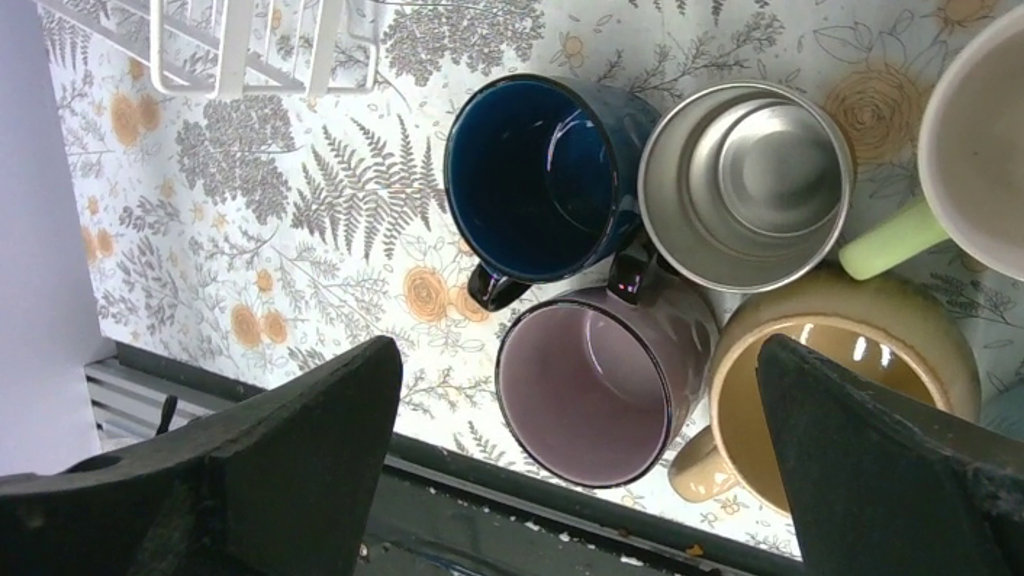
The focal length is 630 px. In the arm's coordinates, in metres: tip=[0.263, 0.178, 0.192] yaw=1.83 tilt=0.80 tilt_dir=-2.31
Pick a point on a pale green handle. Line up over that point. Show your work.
Pale green handle: at (911, 232)
Going straight down, the gripper lands at: (747, 243)
Error right in the image ≈ 0.065 m
Error up in the image ≈ 0.018 m
Image right, in the arm's axes = (cos(yaw), sin(yaw)) = (cos(1.83), sin(1.83)) = (-0.256, 0.967)
Image up, in the arm's axes = (-sin(yaw), cos(yaw)) = (-0.967, -0.256)
Move = error right × image right + error up × image up = 0.065 × (-0.256, 0.967) + 0.018 × (-0.967, -0.256) = (-0.034, 0.058) m
Target = tip + move = (0.263, 0.178) + (-0.034, 0.058) = (0.229, 0.236) m
Distance to move = √((-0.034)² + 0.058²) = 0.067 m
Already lined up (within 0.02 m)? 0.067 ≥ 0.02, so no
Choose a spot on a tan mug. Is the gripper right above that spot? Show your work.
Tan mug: at (872, 321)
Going straight down, the gripper lands at: (747, 243)
Error right in the image ≈ 0.056 m
Error up in the image ≈ -0.014 m
Image right, in the arm's axes = (cos(yaw), sin(yaw)) = (cos(1.83), sin(1.83)) = (-0.256, 0.967)
Image up, in the arm's axes = (-sin(yaw), cos(yaw)) = (-0.967, -0.256)
Move = error right × image right + error up × image up = 0.056 × (-0.256, 0.967) + (-0.014) × (-0.967, -0.256) = (-0.001, 0.058) m
Target = tip + move = (0.263, 0.178) + (-0.001, 0.058) = (0.262, 0.236) m
Distance to move = √((-0.001)² + 0.058²) = 0.058 m
Lined up (within 0.02 m)? 0.058 ≥ 0.02, so no
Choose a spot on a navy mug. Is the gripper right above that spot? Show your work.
Navy mug: at (547, 135)
Going straight down, the gripper lands at: (747, 243)
Error right in the image ≈ -0.116 m
Error up in the image ≈ 0.046 m
Image right, in the arm's axes = (cos(yaw), sin(yaw)) = (cos(1.83), sin(1.83)) = (-0.256, 0.967)
Image up, in the arm's axes = (-sin(yaw), cos(yaw)) = (-0.967, -0.256)
Move = error right × image right + error up × image up = -0.116 × (-0.256, 0.967) + 0.046 × (-0.967, -0.256) = (-0.015, -0.124) m
Target = tip + move = (0.263, 0.178) + (-0.015, -0.124) = (0.248, 0.054) m
Distance to move = √((-0.015)² + (-0.124)²) = 0.125 m
Lined up (within 0.02 m)? 0.125 ≥ 0.02, so no
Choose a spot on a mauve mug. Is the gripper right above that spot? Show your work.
Mauve mug: at (604, 357)
Going straight down, the gripper lands at: (747, 243)
Error right in the image ≈ -0.082 m
Error up in the image ≈ -0.075 m
Image right, in the arm's axes = (cos(yaw), sin(yaw)) = (cos(1.83), sin(1.83)) = (-0.256, 0.967)
Image up, in the arm's axes = (-sin(yaw), cos(yaw)) = (-0.967, -0.256)
Move = error right × image right + error up × image up = -0.082 × (-0.256, 0.967) + (-0.075) × (-0.967, -0.256) = (0.094, -0.060) m
Target = tip + move = (0.263, 0.178) + (0.094, -0.060) = (0.357, 0.118) m
Distance to move = √(0.094² + (-0.060)²) = 0.112 m
Lined up (within 0.02 m)? 0.112 ≥ 0.02, so no
